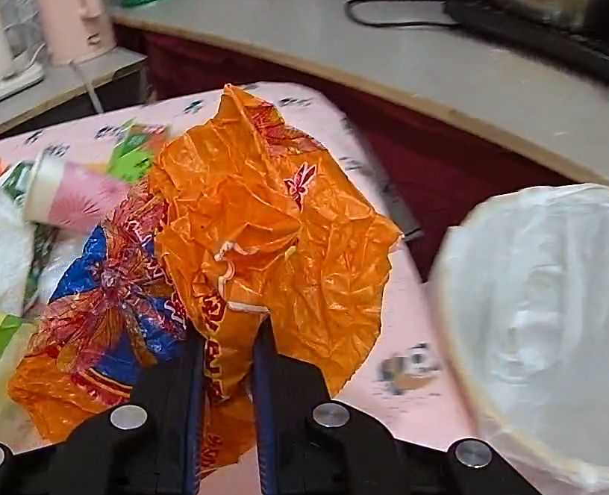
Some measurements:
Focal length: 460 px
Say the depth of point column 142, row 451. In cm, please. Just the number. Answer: 7.0
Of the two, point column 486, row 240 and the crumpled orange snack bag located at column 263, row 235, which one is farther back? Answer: point column 486, row 240
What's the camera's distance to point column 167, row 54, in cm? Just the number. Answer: 87.3
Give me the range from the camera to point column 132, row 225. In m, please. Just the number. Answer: 0.133
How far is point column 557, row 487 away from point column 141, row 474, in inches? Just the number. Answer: 9.5
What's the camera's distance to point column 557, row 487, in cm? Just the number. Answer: 20.6
